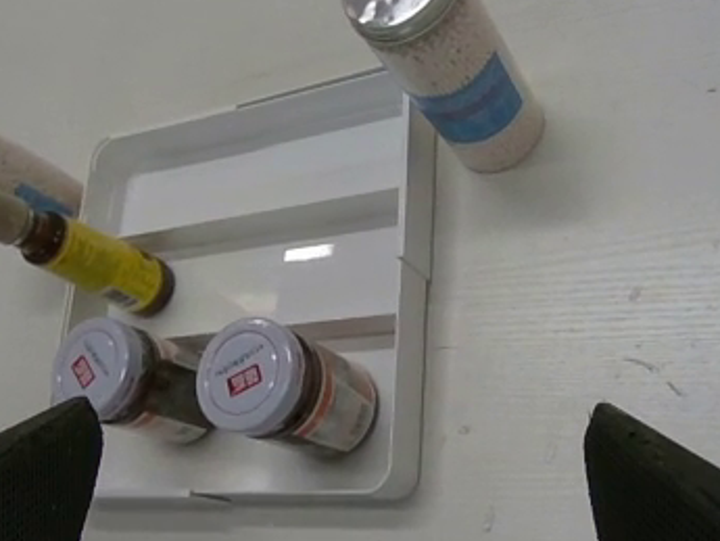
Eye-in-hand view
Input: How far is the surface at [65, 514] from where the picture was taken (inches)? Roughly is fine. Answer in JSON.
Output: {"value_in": 5}
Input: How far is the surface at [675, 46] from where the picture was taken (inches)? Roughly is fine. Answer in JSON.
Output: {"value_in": 19}
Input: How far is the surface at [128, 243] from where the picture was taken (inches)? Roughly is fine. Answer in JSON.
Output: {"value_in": 24}
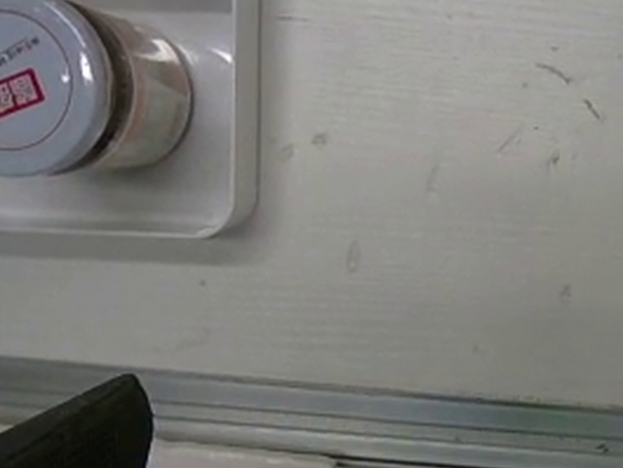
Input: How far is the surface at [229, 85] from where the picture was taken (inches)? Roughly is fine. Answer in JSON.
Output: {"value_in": 16}
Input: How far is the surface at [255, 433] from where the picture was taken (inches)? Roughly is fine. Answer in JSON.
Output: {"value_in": 16}
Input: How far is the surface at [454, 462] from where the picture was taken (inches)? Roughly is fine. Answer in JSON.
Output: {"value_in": 16}
